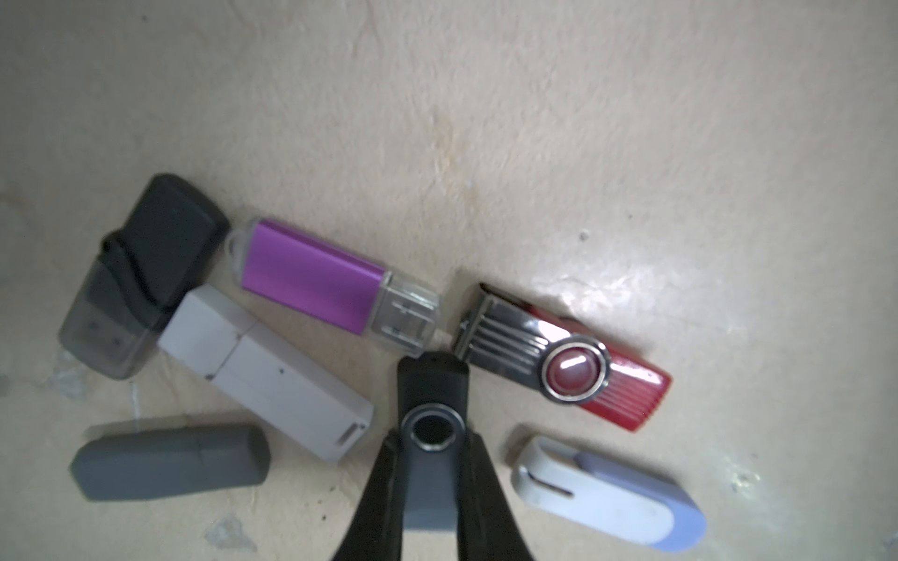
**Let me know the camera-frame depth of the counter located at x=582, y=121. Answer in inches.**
2.7 in

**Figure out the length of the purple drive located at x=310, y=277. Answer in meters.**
0.050 m

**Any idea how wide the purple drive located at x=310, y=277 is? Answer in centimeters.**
1.7 cm

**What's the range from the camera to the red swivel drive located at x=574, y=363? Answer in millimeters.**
75 mm

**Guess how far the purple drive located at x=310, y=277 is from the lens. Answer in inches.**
2.8 in

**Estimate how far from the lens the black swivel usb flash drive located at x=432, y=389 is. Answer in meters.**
0.078 m

